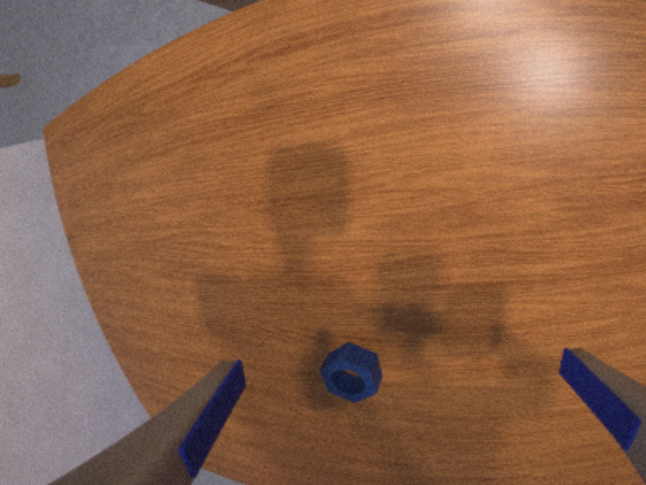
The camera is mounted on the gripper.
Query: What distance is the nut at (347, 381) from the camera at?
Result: 0.25 m.
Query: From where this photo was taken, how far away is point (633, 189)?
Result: The depth is 0.14 m.
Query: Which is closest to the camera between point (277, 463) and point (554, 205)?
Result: Going with point (554, 205).
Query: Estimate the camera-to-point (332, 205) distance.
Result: Depth: 0.21 m.
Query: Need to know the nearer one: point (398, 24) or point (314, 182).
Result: point (398, 24)
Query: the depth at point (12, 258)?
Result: Estimated at 0.38 m.
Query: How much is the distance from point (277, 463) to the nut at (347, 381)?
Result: Looks like 0.21 m.
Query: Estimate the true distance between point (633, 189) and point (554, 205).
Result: It's about 0.05 m.
